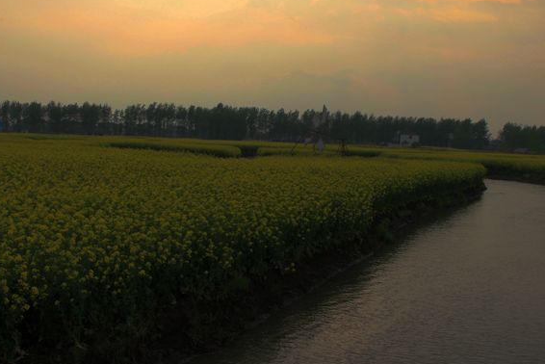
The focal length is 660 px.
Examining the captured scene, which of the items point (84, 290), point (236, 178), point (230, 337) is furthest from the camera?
point (236, 178)

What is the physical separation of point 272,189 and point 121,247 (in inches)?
396

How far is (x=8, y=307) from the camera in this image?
26.7 feet

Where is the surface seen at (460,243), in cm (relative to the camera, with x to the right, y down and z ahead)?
(688, 224, 2387)

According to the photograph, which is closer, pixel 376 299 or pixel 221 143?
pixel 376 299

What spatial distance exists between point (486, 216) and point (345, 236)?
15460mm

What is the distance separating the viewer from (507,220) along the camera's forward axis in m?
31.1

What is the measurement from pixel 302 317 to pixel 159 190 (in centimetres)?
625

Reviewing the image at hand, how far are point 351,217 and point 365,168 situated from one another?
14899 millimetres

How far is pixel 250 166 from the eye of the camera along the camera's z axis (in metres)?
31.6

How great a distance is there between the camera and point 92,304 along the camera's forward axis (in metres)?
9.20

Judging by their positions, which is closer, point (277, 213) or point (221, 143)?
point (277, 213)

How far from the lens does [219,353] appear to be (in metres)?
11.1

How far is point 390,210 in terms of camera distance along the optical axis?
27.7 meters

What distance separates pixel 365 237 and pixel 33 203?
11138 mm

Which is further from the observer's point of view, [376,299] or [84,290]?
[376,299]

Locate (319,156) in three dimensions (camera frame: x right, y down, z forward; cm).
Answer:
(376, -204, 5276)

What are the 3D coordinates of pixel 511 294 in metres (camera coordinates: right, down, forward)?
(5.88, 2.76, 16.02)

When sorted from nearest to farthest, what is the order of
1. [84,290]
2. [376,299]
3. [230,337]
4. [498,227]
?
[84,290]
[230,337]
[376,299]
[498,227]

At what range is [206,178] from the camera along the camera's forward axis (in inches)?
885

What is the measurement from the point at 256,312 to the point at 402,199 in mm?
17765

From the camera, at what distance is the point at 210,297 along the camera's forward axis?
40.1 ft

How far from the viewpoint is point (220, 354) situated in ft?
36.5
